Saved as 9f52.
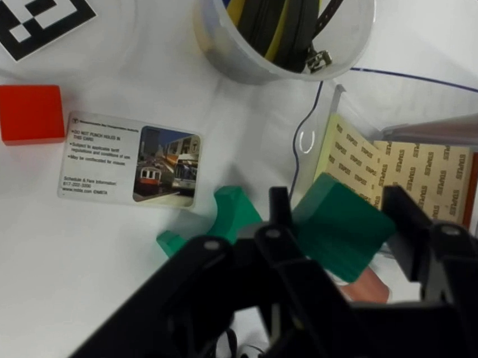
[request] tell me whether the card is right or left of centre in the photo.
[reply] Left.
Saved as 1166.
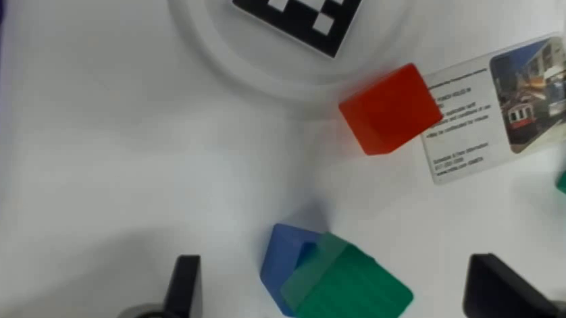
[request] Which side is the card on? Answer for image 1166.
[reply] Right.
